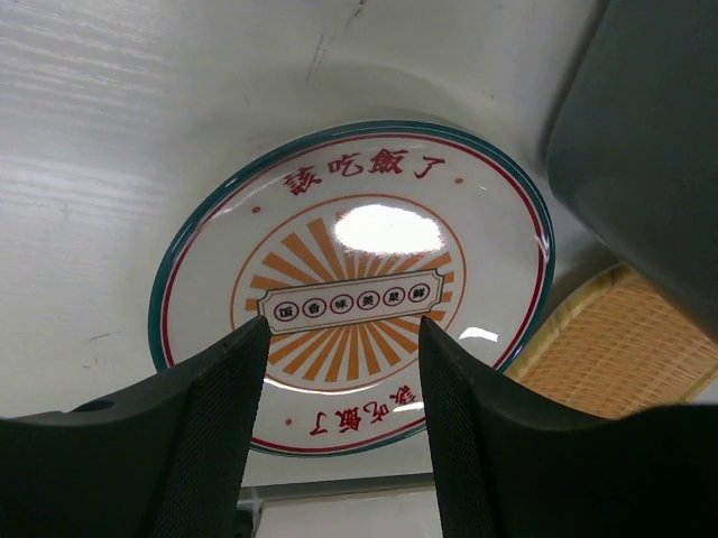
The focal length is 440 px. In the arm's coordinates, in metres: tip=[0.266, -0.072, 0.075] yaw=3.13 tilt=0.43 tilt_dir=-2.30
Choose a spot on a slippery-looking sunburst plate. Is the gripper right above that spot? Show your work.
Slippery-looking sunburst plate: at (365, 229)
Spot straight below the gripper: (307, 240)
Gap right in the picture ≈ 0.027 m
Gap up in the picture ≈ 0.002 m
Picture right, in the arm's axes = (cos(yaw), sin(yaw)) = (cos(3.13), sin(3.13)) = (-1.000, 0.012)
Picture up, in the arm's axes = (-sin(yaw), cos(yaw)) = (-0.012, -1.000)
Move = gap right × picture right + gap up × picture up = 0.027 × (-1.000, 0.012) + 0.002 × (-0.012, -1.000) = (-0.027, -0.002) m
Target = tip + move = (0.266, -0.072) + (-0.027, -0.002) = (0.239, -0.074) m
Length of the move = √((-0.027)² + (-0.002)²) = 0.027 m
Lined up (within 0.02 m)? 0.027 ≥ 0.02, so no
